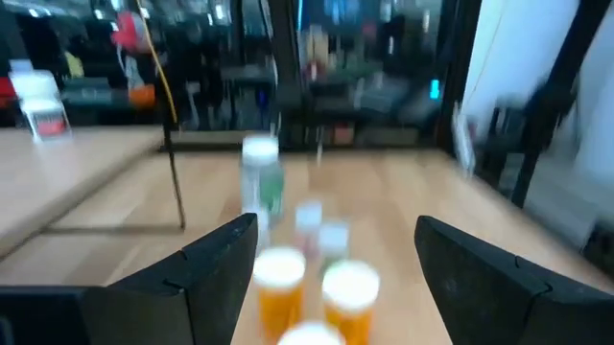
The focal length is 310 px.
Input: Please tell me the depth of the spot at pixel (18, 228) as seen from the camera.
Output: 17.8 cm
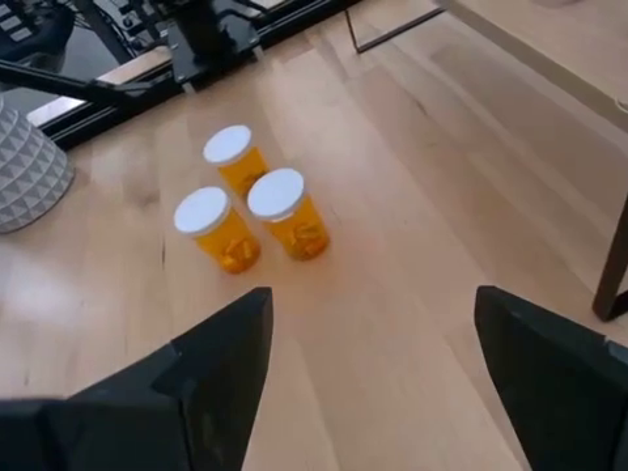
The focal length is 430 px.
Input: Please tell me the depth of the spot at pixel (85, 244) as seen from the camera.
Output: 49.1 cm
